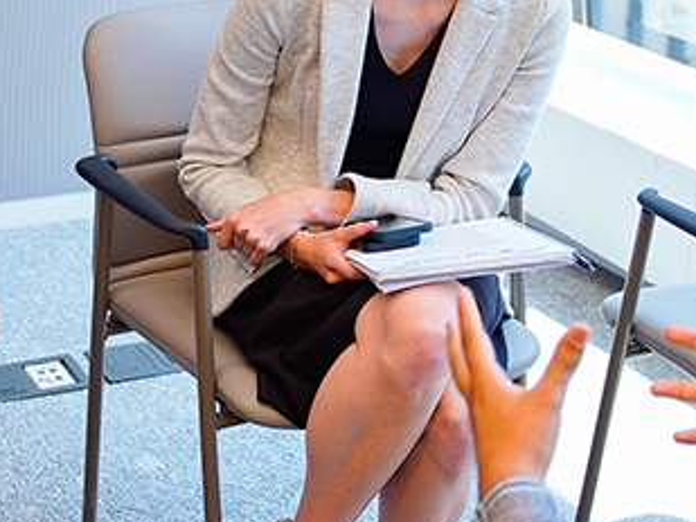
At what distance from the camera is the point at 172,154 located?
2.53 m

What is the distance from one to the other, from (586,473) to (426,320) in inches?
25.8

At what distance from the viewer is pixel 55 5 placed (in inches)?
153

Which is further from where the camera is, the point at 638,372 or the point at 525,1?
the point at 638,372

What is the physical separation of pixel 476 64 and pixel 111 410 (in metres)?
1.14

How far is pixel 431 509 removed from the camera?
222cm

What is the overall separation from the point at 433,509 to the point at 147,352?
129 centimetres

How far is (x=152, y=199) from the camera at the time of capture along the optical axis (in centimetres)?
237

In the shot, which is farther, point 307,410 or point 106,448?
point 106,448

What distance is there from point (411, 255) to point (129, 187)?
0.43 meters

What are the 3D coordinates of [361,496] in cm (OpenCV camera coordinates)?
(2, 33, 220)

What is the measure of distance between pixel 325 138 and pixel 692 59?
2.28 metres

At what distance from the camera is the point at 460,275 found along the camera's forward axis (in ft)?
7.18

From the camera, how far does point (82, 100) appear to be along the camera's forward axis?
4.04m

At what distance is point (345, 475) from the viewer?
2.18 meters

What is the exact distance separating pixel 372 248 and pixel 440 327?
0.66 feet

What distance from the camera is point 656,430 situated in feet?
10.4

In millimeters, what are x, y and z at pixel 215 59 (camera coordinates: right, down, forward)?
(-213, -323, 2433)

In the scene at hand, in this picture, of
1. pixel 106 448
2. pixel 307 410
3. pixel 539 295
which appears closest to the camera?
pixel 307 410

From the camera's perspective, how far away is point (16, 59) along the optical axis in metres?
3.89

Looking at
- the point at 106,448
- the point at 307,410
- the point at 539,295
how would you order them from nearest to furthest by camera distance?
the point at 307,410 < the point at 106,448 < the point at 539,295

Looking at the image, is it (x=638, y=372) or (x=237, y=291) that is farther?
(x=638, y=372)

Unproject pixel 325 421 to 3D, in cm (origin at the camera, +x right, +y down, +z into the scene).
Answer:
(-3, 22, 216)
